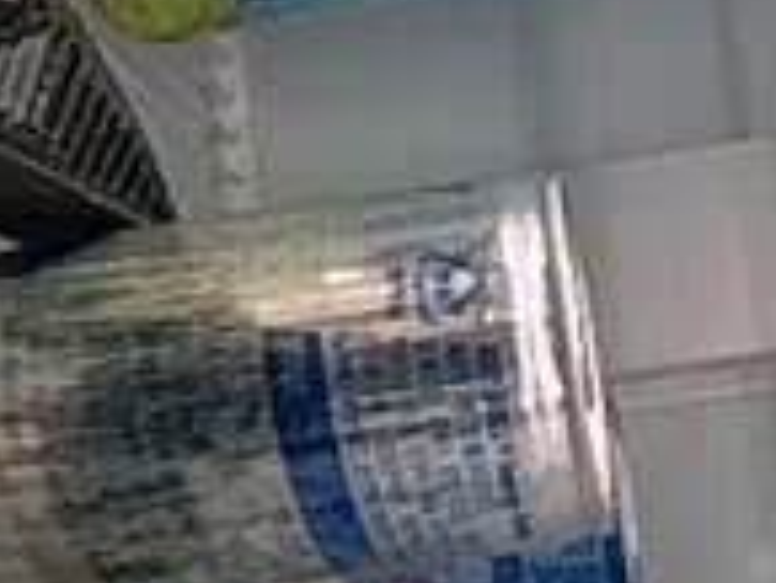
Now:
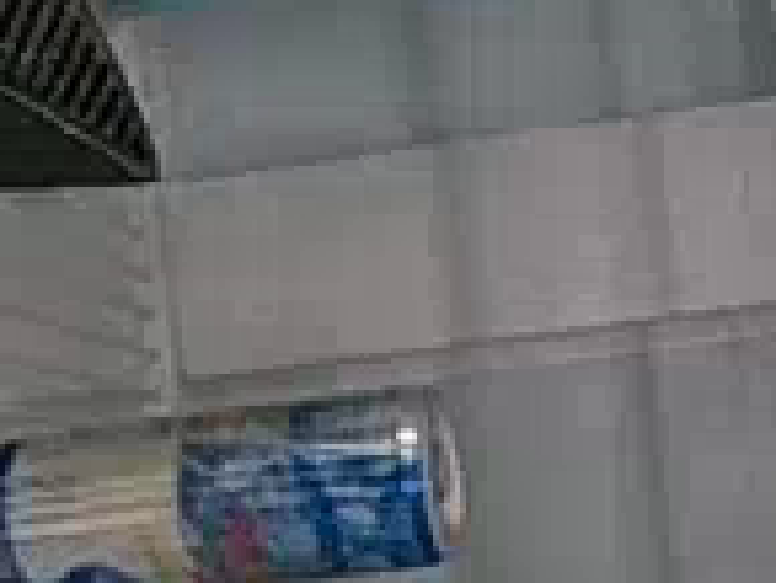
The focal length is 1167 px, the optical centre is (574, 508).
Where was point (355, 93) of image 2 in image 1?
[470, 124]
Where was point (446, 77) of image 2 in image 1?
[566, 105]
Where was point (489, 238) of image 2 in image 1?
[620, 267]
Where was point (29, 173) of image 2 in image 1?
moved
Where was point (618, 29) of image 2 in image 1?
[747, 51]
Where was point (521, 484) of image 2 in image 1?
[657, 531]
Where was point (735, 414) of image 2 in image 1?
out of view
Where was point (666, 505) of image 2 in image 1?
out of view
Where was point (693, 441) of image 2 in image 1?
out of view
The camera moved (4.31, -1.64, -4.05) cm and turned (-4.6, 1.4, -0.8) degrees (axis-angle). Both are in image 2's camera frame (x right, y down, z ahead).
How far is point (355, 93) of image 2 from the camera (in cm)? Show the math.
In image 1: (470, 124)
Lens distortion: small
With the camera's turn undone = (470, 124) rotated by (4.6, -1.4, 0.8) degrees = (444, 14)
Parallax in x = 444 - 355 = 89 px
Pixels from centre = 444 - 574 = -130 px
Depth = (focal length * move right - pixels from centre * move ahead) / parallax = (1167 * 4.31 - (-130) * (-4.05)) / 89 = (5029.77 - 526.5) / 89 = 4503.27 / 89 = 50.6 cm
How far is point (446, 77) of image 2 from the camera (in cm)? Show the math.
In image 1: (566, 105)
Lens distortion: small
With the camera's turn undone = (566, 105) rotated by (4.6, -1.4, 0.8) degrees = (543, -4)
Parallax in x = 543 - 446 = 97 px
Pixels from centre = 543 - 574 = -31 px
Depth = (focal length * move right - pixels from centre * move ahead) / parallax = (1167 * 4.31 - (-31) * (-4.05)) / 97 = (5029.77 - 125.55) / 97 = 4904.22 / 97 = 50.6 cm
